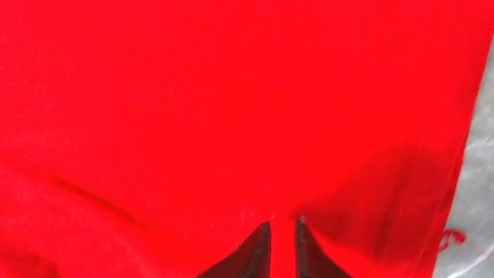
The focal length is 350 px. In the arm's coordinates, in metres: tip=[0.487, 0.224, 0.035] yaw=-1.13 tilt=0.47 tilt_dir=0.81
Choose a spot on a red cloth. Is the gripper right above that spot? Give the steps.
Red cloth: at (183, 110)
Going straight down, the gripper lands at: (288, 217)
Error right in the picture: about -0.044 m
Error up in the picture: about 0.046 m
Picture right, in the arm's axes = (cos(yaw), sin(yaw)) = (cos(-1.13), sin(-1.13)) = (0.427, -0.904)
Picture up, in the arm's axes = (-sin(yaw), cos(yaw)) = (0.904, 0.427)
Move = error right * picture right + error up * picture up = -0.044 * (0.427, -0.904) + 0.046 * (0.904, 0.427) = (0.023, 0.059) m
Target = tip + move = (0.487, 0.224) + (0.023, 0.059) = (0.510, 0.283) m
Distance to move = sqrt(0.023^2 + 0.059^2) = 0.063 m
Lined up (within 0.02 m)? 0.063 >= 0.02, so no
